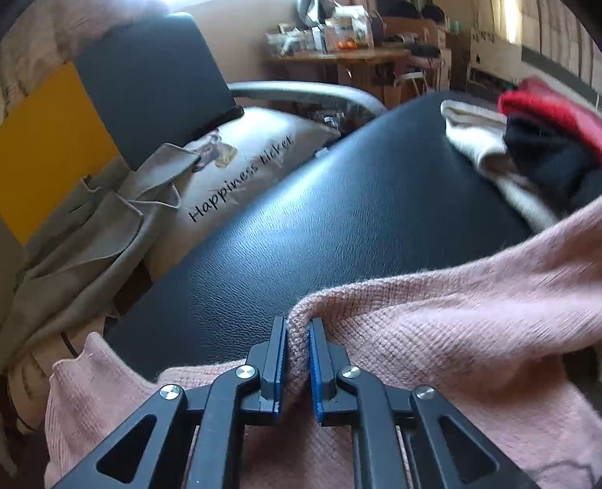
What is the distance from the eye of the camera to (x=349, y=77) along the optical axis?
80.4 centimetres

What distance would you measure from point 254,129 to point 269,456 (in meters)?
0.583

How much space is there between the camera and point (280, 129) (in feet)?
1.712

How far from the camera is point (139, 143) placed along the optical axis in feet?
1.614

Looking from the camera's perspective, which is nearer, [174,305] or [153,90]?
[174,305]

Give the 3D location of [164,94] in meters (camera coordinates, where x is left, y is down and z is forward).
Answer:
(0.366, -0.413, 0.495)

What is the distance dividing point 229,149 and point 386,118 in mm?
325

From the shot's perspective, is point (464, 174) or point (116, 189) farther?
point (116, 189)

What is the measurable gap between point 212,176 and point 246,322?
0.372 m

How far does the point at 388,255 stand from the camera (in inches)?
6.79

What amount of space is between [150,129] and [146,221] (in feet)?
1.059

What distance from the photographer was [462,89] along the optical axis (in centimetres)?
162.3

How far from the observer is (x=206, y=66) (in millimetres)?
546

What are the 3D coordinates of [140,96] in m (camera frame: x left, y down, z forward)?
(0.420, -0.398, 0.450)

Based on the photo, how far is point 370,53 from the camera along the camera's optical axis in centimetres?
74.1

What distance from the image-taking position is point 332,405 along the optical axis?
0.201 ft

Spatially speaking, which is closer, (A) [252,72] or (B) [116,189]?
(B) [116,189]
